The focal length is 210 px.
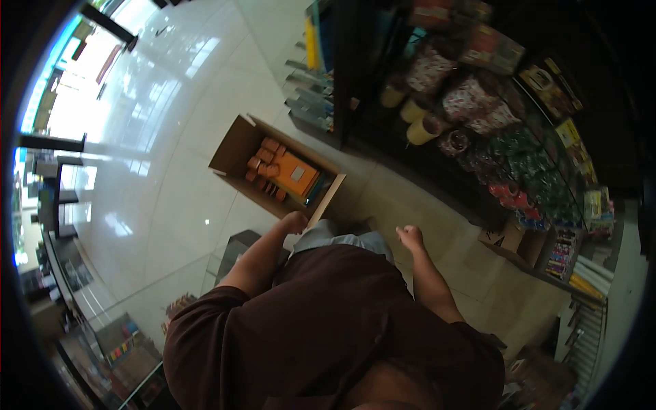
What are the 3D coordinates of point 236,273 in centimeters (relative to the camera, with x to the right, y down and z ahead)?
(-17.6, 11.9, 33.6)

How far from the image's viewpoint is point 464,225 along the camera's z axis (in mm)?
1371

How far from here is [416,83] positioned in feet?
1.689

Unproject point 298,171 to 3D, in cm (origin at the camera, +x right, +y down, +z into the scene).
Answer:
(-22.0, -22.0, 126.6)

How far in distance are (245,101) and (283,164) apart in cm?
62.6

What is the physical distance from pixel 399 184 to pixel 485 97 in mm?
1073

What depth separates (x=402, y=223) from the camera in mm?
1416

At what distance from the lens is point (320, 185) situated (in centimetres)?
138.7

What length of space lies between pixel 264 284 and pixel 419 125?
0.710 m

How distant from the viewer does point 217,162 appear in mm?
968

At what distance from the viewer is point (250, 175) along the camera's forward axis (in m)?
1.274

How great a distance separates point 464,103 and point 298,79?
2.135 ft

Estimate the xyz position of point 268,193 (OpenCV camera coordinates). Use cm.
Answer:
(-43.9, -9.2, 134.9)

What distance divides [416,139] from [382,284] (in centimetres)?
66.5

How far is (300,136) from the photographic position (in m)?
1.312

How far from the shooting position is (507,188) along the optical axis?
685 millimetres

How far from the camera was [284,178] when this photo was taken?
1272 mm

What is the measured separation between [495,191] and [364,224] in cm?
81.9
